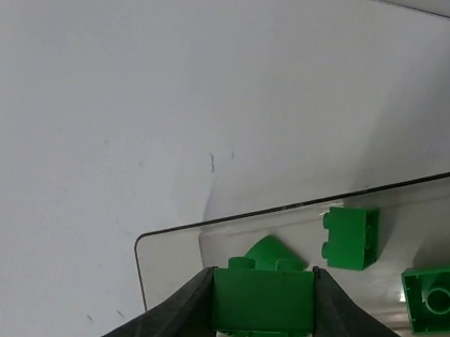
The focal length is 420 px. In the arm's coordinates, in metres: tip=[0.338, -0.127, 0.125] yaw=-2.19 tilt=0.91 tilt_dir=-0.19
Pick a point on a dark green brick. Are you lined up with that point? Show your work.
Dark green brick: pixel (263, 299)
Going straight down, the gripper lands at: (264, 279)
Offset right in the image ≈ 0.007 m
Offset up in the image ≈ -0.003 m
Image right, in the arm's axes = (cos(yaw), sin(yaw)) = (cos(-2.19), sin(-2.19)) = (-0.580, -0.814)
Image up, in the arm's axes = (-sin(yaw), cos(yaw)) = (0.814, -0.580)
Move = offset right × image right + offset up × image up = 0.007 × (-0.580, -0.814) + (-0.003) × (0.814, -0.580) = (-0.007, -0.004) m
New position = tip + move = (0.338, -0.127) + (-0.007, -0.004) = (0.331, -0.131) m
Length of the move = √((-0.007)² + (-0.004)²) = 0.008 m
Lined up (within 0.02 m)? 0.008 < 0.02, so yes
